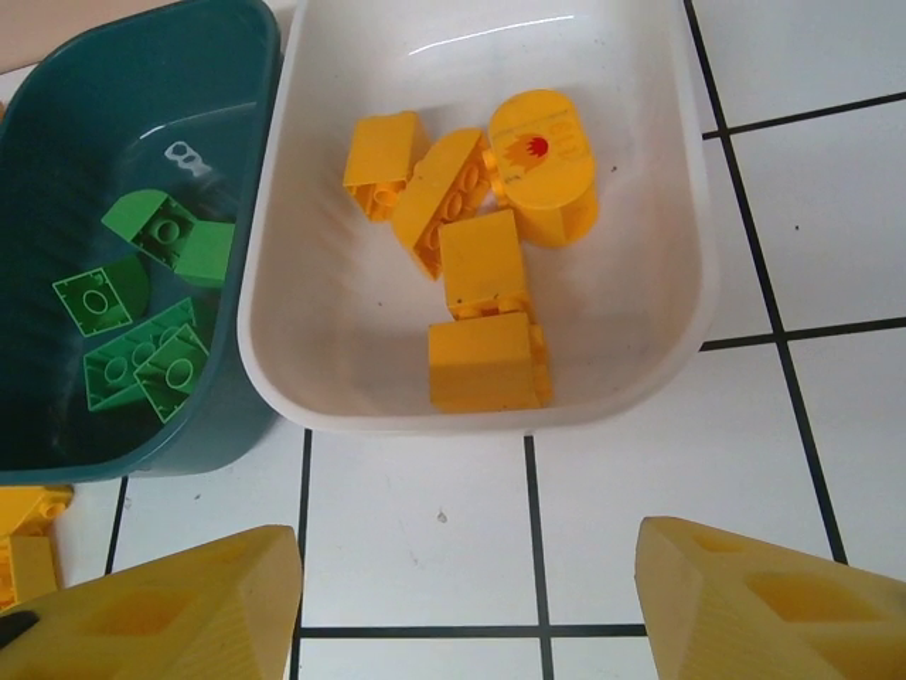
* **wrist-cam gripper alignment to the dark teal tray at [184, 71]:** left: 15.6 cm, up: 7.1 cm
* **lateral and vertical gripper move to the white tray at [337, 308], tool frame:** left: 5.6 cm, down: 2.7 cm
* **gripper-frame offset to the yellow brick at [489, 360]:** right: 1.1 cm, down: 2.4 cm, forward: 11.3 cm
